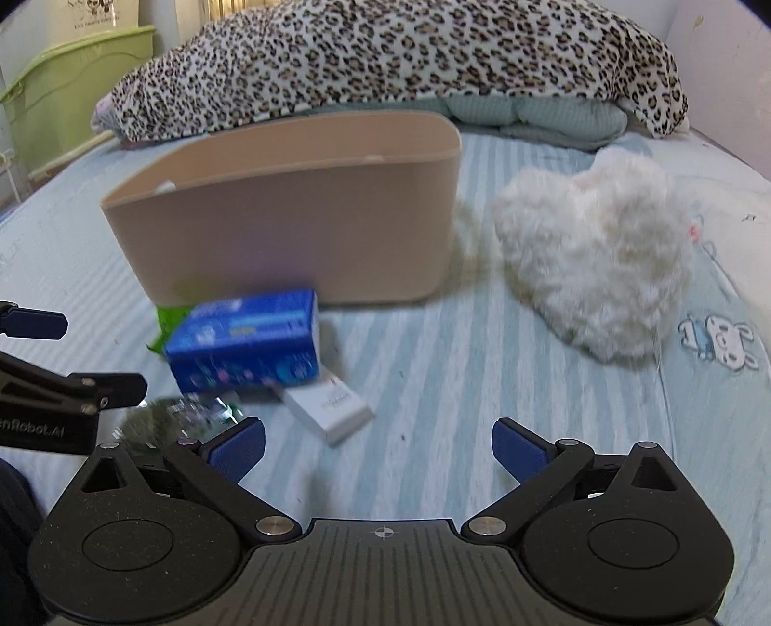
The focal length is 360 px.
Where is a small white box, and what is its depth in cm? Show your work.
Pixel: (325, 405)
Opposite edges: (304, 424), (344, 383)
Span in pixels = sqrt((344 - 304)**2 + (424 - 383)**2) = 57 px
True span ~ 3.4 cm
Depth = focal length * true span / span in pixels = 360 * 3.4 / 57 = 21.5 cm
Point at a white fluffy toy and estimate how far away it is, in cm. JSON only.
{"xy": [598, 246], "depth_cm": 20.2}
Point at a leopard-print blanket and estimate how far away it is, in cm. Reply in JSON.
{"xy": [260, 64], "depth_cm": 57.2}
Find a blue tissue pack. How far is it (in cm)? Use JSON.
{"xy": [260, 340], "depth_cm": 19.3}
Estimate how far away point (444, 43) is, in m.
0.494
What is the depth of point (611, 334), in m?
0.210
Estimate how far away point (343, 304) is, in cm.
27.9
